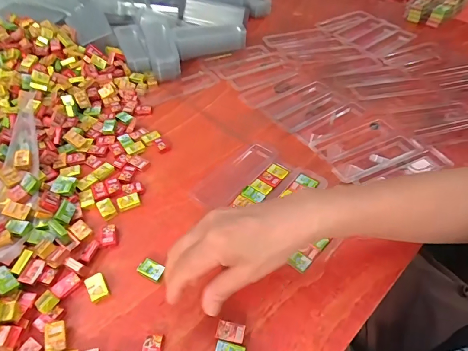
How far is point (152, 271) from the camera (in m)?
0.343
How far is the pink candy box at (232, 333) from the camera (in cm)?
30.6
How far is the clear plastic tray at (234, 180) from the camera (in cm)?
43.5
